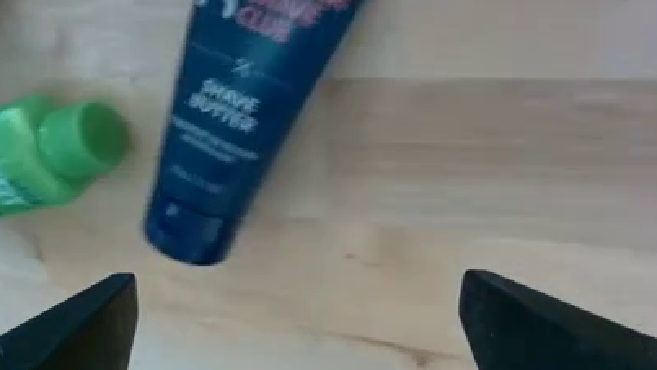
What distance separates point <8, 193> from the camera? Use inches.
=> 6.3 inches.
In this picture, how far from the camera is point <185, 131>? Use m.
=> 0.140 metres.
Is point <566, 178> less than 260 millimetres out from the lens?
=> Yes.
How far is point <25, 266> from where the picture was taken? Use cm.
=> 21.3 centimetres.
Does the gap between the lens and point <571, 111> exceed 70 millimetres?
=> Yes.
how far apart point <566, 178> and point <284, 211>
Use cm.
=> 7.9 centimetres.
